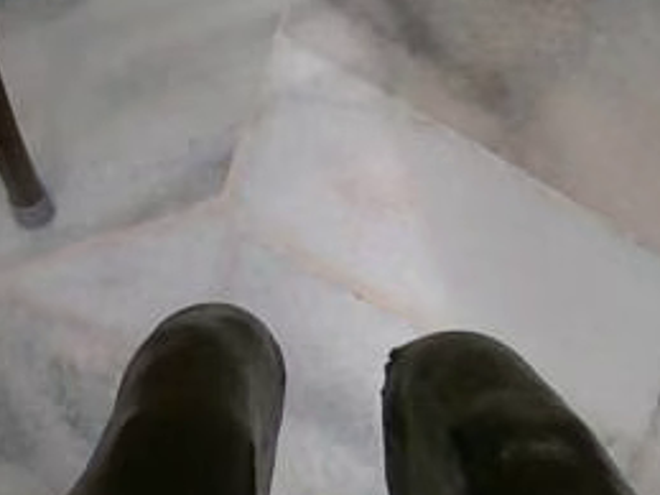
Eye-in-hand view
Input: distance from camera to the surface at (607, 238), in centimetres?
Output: 68.2 cm.
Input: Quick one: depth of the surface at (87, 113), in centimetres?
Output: 65.0 cm.
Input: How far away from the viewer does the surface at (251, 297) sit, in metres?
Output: 0.653 m.
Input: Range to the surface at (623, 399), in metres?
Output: 0.674 m.
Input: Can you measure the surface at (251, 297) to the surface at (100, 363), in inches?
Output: 4.1 in.
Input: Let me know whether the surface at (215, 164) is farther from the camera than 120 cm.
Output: No.
